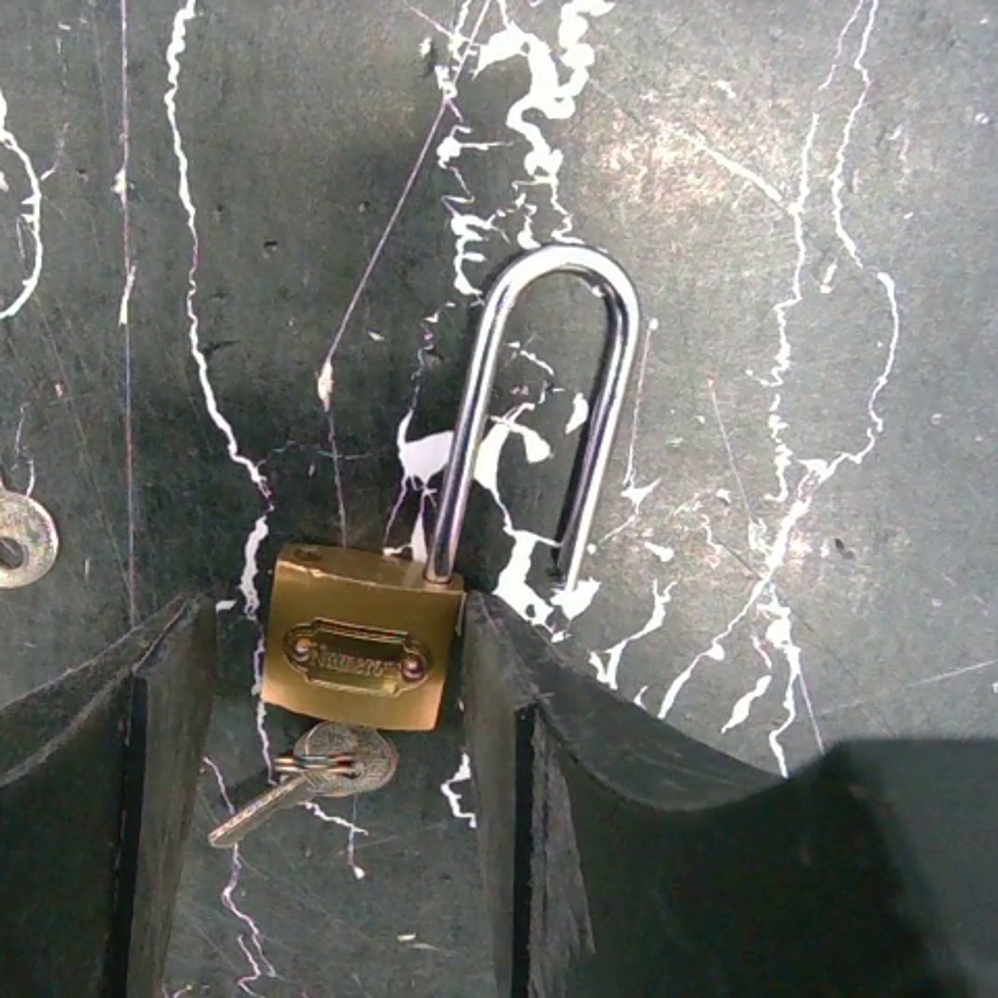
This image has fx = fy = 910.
1. If we keep only the pixel columns to the left of the key at pixel (3, 529)'s center, is the shackle's center kept?
No
2. An arm moving in from the image's left side grabs the first object it reaches horizontally. Which is it, the key at pixel (3, 529) or the shackle?
The key
